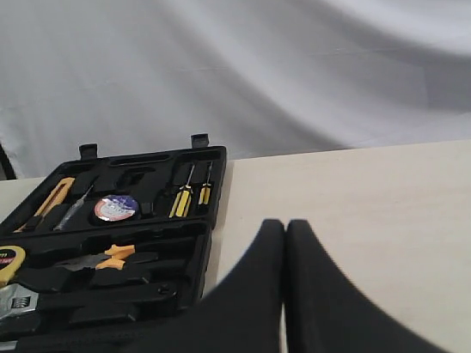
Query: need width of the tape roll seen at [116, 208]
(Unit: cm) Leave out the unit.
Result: 5.4
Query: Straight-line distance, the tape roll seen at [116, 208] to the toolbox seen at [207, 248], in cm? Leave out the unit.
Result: 15.4
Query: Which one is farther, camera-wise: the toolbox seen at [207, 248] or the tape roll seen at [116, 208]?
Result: tape roll
